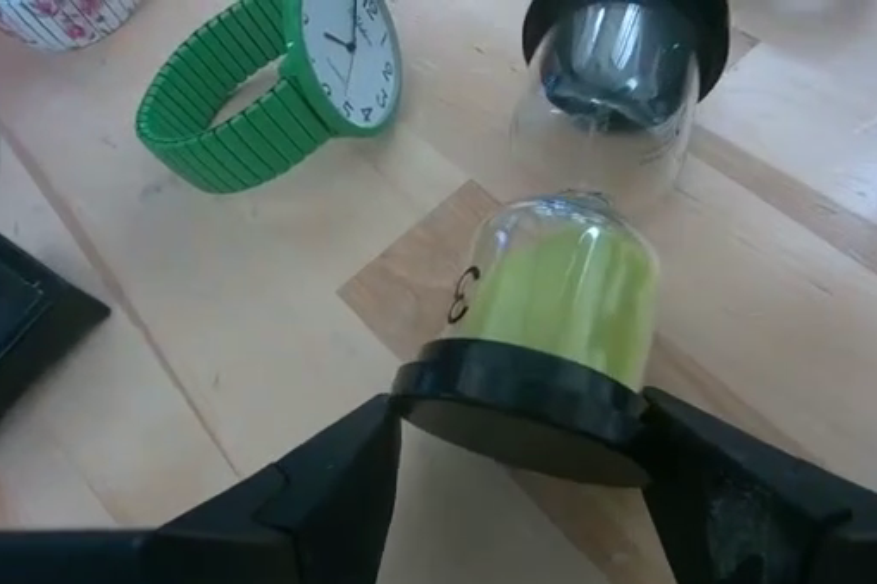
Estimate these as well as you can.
- If this photo were flipped horizontally, left to right, would the green watch be on the right or left side of the green sand timer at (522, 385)?
- Right
- If someone viewed this photo upside down, would the green watch look lower than the green sand timer to them?
- Yes
- Would light from a torch held at the green sand timer have to travel right or left across the picture to reach the green watch?
- Left
- If the two were slid sideways, each keeping its distance from the camera, until they overlapped in the picture, which of the green sand timer or the green watch would be partly hidden?
- The green watch
